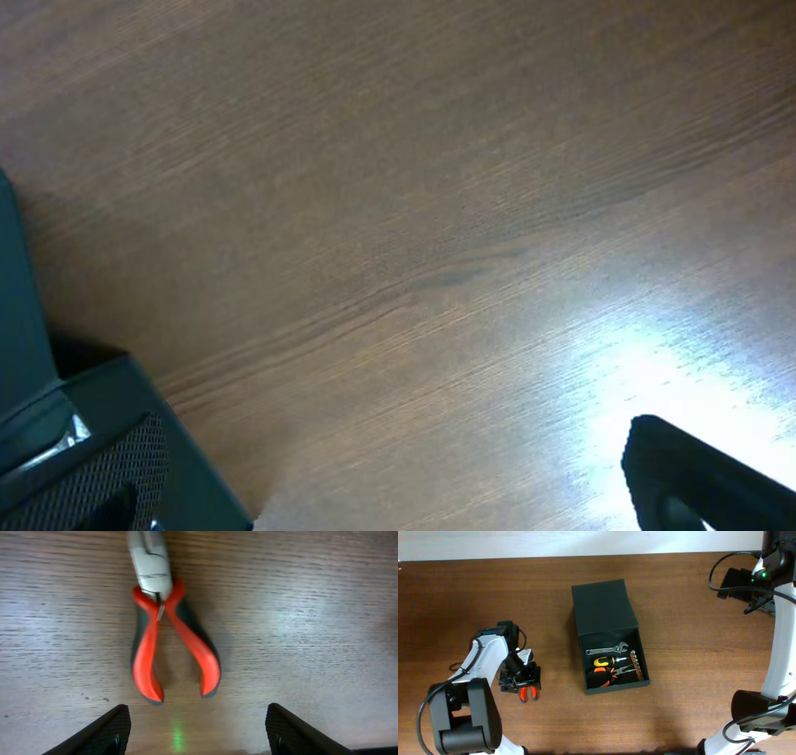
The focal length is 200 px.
To line up with the red pliers @ (x=147, y=649), the gripper must shift left.
Looking through the camera, the red pliers @ (x=147, y=649) is about 99 millimetres away.
Aligning the fingers with the red pliers @ (x=147, y=649), as seen in the wrist camera, takes a vertical move of 26 millimetres up.
